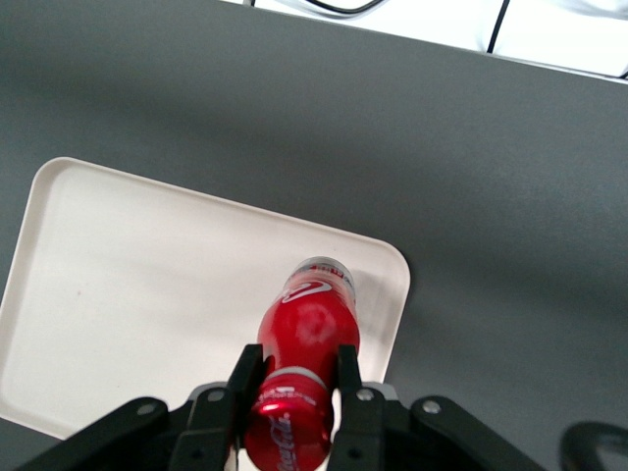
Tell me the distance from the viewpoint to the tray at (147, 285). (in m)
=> About 0.365 meters.
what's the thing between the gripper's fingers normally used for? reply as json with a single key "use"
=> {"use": "holding a drink"}
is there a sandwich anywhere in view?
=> no, there's no sandwich here.
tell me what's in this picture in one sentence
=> a black gripper is around a red coca-cola bottle over a beige tray on a dark grey surface, with some black cables at the top edge.
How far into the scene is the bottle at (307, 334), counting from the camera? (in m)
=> About 0.145 meters.
